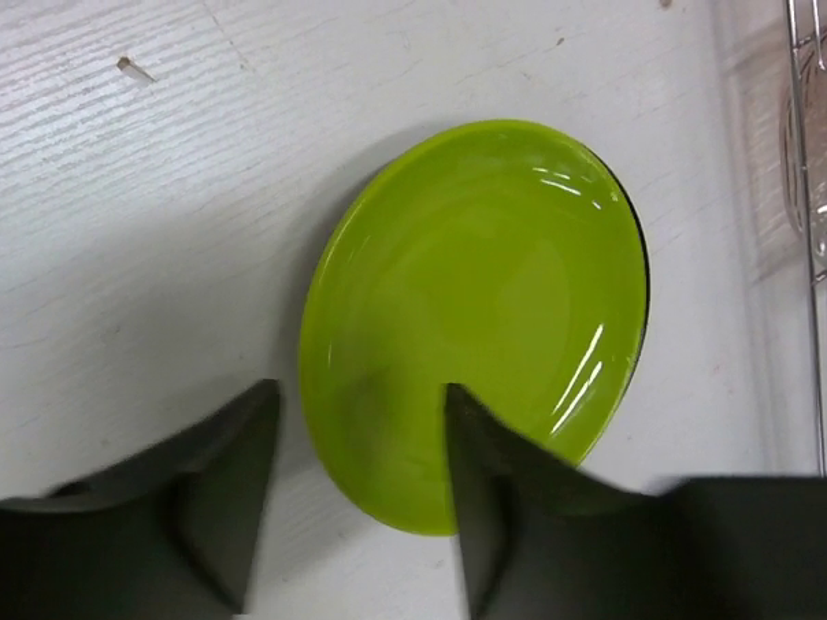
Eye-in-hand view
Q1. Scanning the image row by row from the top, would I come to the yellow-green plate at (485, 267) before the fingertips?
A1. Yes.

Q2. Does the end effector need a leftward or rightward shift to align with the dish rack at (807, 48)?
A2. Hmm, right.

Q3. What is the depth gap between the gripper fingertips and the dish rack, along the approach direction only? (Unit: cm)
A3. 15.5 centimeters or so.

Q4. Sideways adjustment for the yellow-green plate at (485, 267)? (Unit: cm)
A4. Estimate: 4.5 centimeters right.

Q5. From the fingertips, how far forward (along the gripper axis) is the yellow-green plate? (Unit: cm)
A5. Still 6.7 centimeters.

